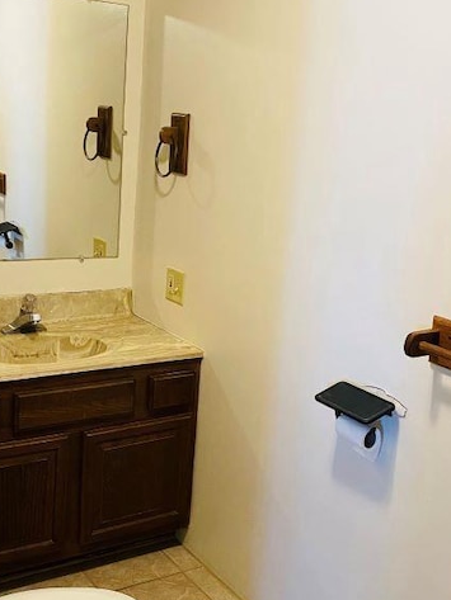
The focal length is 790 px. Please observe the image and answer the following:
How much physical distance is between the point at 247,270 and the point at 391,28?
85cm

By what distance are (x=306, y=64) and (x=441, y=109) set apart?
1.65 ft

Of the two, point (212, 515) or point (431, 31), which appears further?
point (212, 515)

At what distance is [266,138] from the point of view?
231 centimetres

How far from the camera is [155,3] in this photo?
279cm

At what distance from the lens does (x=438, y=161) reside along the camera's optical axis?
5.89 feet

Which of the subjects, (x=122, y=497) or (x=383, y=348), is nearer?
(x=383, y=348)

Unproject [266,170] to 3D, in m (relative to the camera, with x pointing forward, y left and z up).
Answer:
(2.32, -0.12, 0.38)

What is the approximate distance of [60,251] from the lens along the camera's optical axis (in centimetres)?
287

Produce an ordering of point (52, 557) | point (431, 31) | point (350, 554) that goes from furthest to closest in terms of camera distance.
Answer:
point (52, 557), point (350, 554), point (431, 31)

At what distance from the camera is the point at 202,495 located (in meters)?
2.76

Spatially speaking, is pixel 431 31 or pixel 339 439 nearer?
pixel 431 31

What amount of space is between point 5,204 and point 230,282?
85 cm

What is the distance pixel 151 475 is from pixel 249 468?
392mm

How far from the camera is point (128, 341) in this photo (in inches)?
108

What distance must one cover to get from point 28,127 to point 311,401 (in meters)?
1.36

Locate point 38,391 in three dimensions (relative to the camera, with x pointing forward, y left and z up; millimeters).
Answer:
(2387, 568, -278)

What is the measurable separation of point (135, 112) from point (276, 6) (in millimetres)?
844

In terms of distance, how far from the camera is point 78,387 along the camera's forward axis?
8.08 feet

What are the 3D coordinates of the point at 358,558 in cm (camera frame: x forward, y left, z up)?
(210, -35, -69)

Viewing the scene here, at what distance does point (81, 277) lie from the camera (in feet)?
9.68

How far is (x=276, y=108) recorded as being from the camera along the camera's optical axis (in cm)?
227

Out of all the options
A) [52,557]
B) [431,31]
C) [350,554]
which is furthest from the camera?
[52,557]
